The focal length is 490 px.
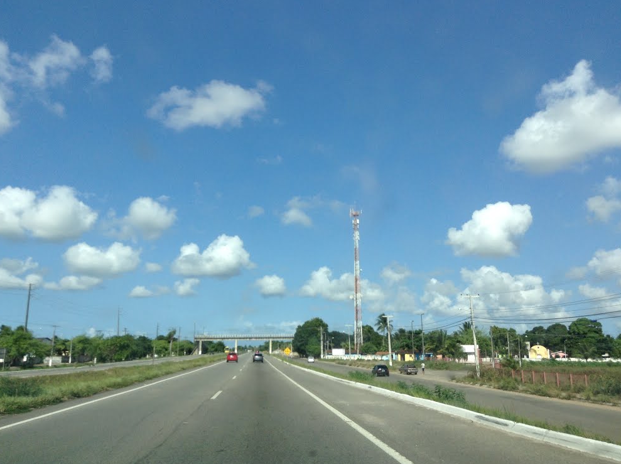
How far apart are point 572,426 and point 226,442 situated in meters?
7.78

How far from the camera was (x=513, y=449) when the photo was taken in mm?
8879

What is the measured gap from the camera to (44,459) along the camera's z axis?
798 centimetres

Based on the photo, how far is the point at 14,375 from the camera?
149ft

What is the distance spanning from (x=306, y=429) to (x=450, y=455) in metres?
4.11

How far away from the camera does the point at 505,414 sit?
12.9 metres

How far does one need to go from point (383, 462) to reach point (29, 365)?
82.9 meters

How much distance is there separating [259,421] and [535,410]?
14.4m

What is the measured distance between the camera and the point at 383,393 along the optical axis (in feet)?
74.3

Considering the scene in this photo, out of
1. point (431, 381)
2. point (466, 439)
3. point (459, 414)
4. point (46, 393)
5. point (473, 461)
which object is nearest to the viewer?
point (473, 461)

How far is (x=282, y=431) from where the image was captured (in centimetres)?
1124

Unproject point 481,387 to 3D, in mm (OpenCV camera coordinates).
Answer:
(14570, 13308, 41598)

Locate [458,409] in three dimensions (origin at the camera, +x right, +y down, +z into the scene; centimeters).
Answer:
(428, 516, 1415)

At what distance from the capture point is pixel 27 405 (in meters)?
15.7

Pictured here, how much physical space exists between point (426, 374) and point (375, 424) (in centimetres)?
5036

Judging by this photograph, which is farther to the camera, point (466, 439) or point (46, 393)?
point (46, 393)

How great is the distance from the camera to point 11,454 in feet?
27.5

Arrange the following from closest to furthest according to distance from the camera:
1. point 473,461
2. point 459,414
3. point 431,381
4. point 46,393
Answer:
point 473,461 < point 459,414 < point 46,393 < point 431,381

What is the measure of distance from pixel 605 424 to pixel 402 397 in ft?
23.5

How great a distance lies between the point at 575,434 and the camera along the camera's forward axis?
991 cm

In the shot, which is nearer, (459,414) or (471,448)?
(471,448)

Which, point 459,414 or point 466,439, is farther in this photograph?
point 459,414

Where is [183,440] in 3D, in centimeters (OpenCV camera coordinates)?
(-254, 418, 982)
